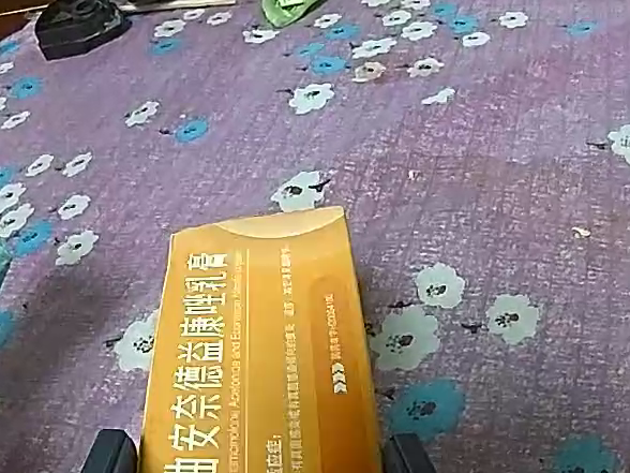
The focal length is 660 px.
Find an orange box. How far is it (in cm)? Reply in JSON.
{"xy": [266, 427], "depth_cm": 12.1}
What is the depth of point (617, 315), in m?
0.195
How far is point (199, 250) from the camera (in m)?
0.164
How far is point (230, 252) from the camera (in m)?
0.162
